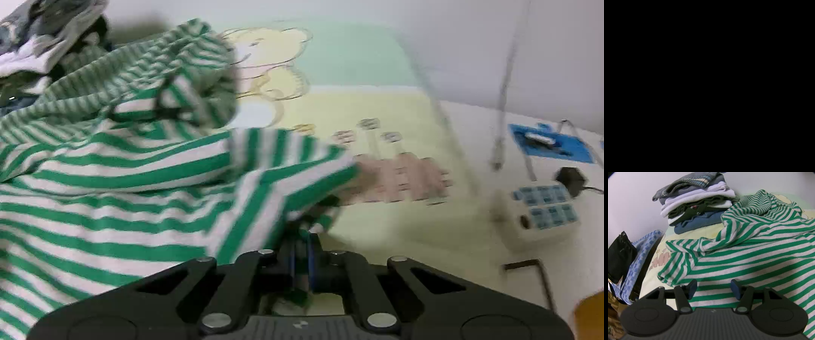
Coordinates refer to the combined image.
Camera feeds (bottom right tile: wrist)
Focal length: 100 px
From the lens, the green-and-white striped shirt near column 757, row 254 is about 6.8 in away.
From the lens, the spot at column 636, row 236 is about 22.0 in away.
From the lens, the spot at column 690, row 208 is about 9.7 in away.
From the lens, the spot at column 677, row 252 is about 8.3 in away.
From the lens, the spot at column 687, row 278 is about 7.1 in away.
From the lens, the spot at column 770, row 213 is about 9.1 in away.
